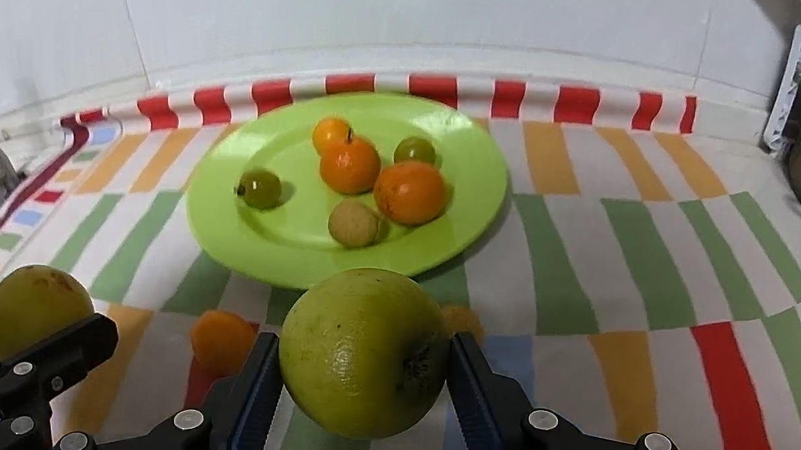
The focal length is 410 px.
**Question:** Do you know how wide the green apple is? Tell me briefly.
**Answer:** 4.5 centimetres

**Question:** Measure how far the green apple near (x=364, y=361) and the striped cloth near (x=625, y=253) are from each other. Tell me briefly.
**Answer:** Around 20.9 centimetres, point to point.

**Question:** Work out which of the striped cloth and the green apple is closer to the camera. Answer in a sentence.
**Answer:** That's the green apple.

